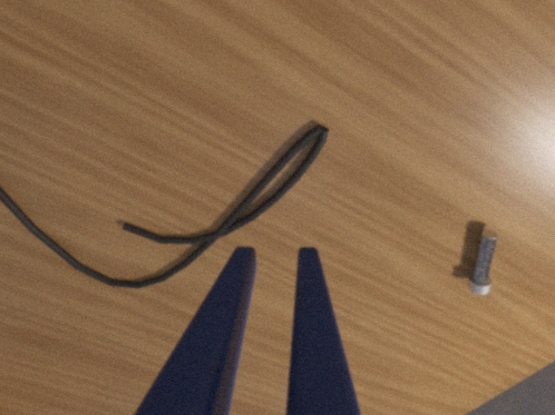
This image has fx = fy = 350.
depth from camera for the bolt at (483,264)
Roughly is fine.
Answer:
23 cm
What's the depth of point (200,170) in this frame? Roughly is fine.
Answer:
22 cm
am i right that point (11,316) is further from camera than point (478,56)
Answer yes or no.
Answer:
yes
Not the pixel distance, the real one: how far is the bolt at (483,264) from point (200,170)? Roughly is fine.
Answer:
20 cm
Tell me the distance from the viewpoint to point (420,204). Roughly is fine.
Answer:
22 cm
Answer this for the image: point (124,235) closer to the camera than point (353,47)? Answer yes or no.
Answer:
no
